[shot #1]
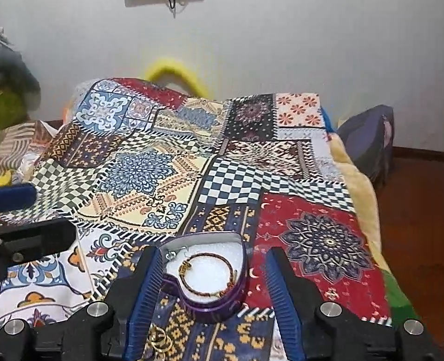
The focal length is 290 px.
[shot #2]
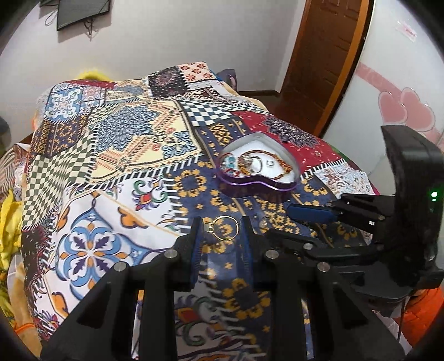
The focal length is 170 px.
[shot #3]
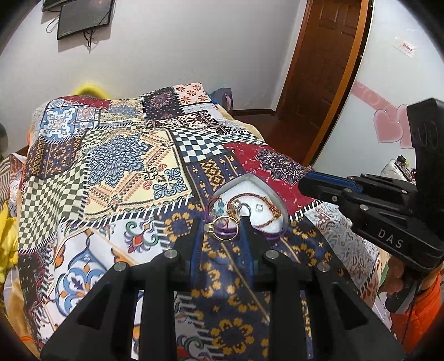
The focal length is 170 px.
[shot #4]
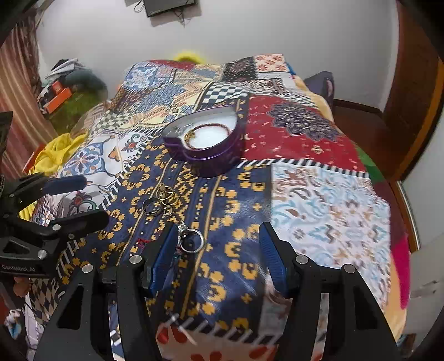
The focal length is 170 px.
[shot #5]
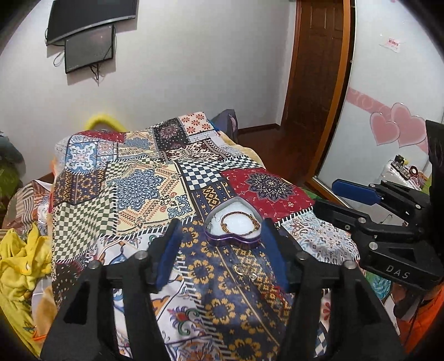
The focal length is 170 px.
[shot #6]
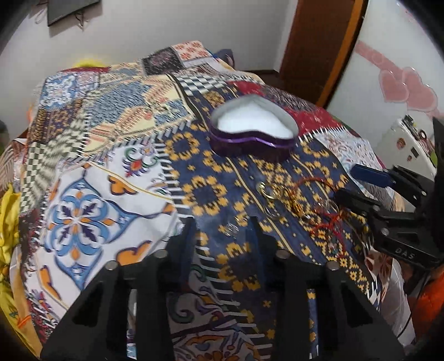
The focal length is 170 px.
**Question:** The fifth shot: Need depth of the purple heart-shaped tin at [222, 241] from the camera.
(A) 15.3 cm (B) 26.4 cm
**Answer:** B

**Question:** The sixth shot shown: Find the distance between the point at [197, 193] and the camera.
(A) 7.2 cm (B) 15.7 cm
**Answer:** B

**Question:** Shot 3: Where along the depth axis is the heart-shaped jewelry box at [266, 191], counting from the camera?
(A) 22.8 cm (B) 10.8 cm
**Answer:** A

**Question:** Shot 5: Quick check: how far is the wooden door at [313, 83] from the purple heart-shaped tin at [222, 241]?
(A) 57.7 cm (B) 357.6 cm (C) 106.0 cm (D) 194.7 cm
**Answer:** D

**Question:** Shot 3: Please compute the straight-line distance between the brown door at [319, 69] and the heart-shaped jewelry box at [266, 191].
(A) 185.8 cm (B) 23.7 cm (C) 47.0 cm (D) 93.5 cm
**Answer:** A

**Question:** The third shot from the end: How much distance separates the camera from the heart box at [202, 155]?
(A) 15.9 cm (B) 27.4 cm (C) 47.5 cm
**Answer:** A

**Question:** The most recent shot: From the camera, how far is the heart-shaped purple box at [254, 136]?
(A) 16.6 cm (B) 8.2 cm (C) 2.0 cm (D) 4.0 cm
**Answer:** A

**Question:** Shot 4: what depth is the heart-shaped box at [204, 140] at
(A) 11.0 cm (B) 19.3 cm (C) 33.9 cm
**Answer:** B

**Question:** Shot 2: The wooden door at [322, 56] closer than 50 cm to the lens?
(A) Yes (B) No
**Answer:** B

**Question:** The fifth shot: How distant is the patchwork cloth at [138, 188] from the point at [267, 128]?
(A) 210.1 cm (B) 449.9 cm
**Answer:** A

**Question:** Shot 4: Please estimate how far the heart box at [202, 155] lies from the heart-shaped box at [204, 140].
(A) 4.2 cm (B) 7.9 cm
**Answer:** A

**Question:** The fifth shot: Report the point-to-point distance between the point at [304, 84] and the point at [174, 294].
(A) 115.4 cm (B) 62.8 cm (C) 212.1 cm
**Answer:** C

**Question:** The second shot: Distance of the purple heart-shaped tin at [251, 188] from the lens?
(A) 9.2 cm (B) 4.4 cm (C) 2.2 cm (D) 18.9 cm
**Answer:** D

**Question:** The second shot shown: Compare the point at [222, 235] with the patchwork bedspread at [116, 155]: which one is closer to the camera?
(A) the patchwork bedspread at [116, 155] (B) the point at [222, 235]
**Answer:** B

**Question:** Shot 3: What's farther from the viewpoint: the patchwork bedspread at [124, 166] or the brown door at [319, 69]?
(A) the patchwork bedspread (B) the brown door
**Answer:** B

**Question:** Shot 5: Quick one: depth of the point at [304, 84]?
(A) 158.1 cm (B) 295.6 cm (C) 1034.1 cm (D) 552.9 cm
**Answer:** A

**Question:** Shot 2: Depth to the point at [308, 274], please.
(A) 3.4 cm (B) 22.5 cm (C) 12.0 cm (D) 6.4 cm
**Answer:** D

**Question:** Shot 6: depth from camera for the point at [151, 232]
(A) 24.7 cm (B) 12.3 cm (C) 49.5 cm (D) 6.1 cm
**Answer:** B

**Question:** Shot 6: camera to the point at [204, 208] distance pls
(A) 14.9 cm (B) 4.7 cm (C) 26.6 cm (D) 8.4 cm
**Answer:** A

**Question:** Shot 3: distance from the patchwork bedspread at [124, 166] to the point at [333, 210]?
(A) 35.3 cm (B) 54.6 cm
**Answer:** A

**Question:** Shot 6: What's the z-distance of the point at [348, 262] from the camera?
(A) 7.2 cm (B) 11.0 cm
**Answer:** B

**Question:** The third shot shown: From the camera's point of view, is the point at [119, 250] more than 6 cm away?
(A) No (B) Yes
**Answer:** B

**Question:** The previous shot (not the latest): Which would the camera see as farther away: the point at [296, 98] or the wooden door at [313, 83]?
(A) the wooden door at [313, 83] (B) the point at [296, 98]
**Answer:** B

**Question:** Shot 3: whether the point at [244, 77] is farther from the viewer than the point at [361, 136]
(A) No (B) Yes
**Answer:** B

